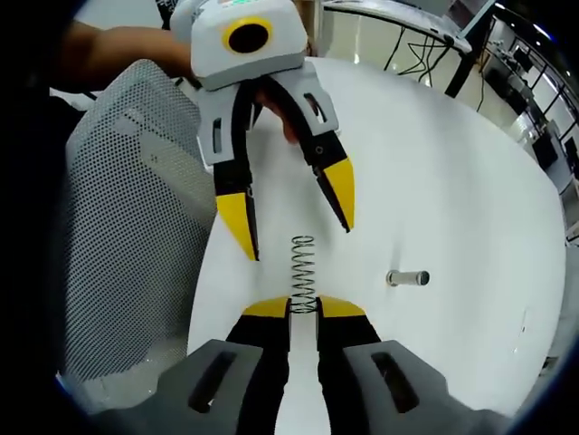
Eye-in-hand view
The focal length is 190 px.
1. Is the surface at (x=247, y=187) in front of the spring @ (x=303, y=266), as seen from the camera? Reply YES or NO.
YES.
2. Is the surface at (x=309, y=376) in front of the surface at (x=183, y=148), as seen from the camera? Reply YES or NO.
YES.
3. Is the surface at (x=302, y=80) in front of the surface at (x=232, y=299), as seen from the camera? Reply YES or NO.
YES.
4. Estimate the real-world distance between the spring @ (x=303, y=266) and the surface at (x=171, y=292).
6.3 inches.
5. Calculate the distance from the surface at (x=309, y=376) to the surface at (x=183, y=148).
10.9 inches.
6. depth from camera for the surface at (x=171, y=292)
7.0 inches.
7. Now find how far the surface at (x=302, y=80) is from the surface at (x=232, y=299).
8.0 inches.
8. Can you measure the surface at (x=431, y=345) to the surface at (x=247, y=187)?
9.8 inches.
